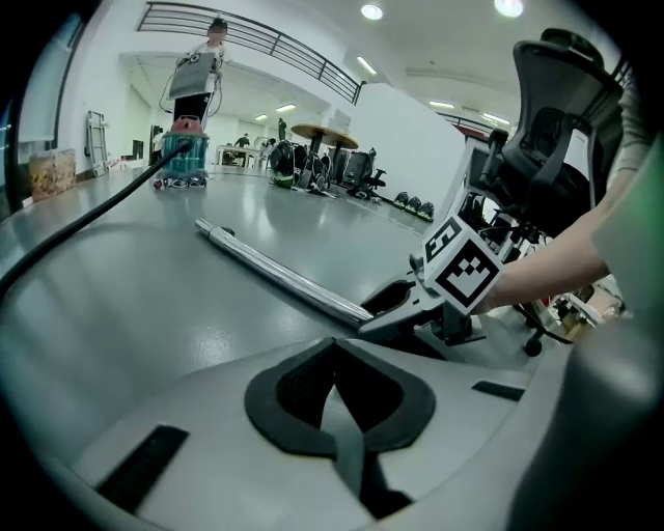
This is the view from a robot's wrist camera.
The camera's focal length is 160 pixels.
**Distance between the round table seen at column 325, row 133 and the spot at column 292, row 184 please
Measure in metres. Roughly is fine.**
About 1.01 m.

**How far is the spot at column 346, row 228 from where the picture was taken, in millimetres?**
720 mm from the camera.

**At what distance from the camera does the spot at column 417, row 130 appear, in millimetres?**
2981 mm.

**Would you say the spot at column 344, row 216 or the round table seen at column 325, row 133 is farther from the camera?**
The round table seen at column 325, row 133 lies farther out.

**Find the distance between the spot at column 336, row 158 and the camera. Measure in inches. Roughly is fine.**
Its depth is about 84 in.

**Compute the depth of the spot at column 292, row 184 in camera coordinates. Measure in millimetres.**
Approximately 1312 mm.

